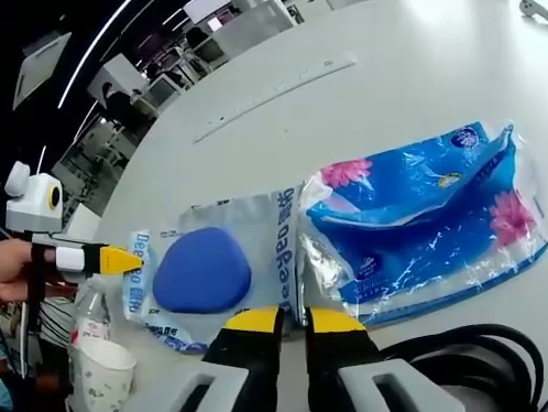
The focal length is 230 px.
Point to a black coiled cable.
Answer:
(478, 362)

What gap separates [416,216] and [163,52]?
3.909 meters

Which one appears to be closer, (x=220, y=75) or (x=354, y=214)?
(x=354, y=214)

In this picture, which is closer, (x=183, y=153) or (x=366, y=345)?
(x=366, y=345)

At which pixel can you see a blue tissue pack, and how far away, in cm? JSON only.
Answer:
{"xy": [434, 214], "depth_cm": 9.5}

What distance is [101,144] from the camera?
3646mm

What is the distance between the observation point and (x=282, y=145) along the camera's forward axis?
235 mm

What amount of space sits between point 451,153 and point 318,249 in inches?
4.22

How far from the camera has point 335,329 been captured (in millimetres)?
82

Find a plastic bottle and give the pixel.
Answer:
(90,318)

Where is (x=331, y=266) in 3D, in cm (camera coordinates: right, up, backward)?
(2.9, -3.1, -11.4)

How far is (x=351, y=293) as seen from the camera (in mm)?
111

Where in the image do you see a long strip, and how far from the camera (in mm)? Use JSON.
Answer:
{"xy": [274, 93], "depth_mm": 331}

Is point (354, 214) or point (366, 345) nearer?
point (366, 345)

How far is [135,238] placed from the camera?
235 mm

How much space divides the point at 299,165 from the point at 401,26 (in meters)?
0.368

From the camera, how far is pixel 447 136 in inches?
4.91

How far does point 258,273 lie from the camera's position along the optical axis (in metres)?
0.152

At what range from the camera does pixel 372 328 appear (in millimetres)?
102

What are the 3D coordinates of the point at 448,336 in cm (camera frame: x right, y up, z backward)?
(8.0, -6.2, -7.3)

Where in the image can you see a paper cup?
[103, 377]

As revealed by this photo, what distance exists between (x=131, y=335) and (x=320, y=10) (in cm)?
304.8
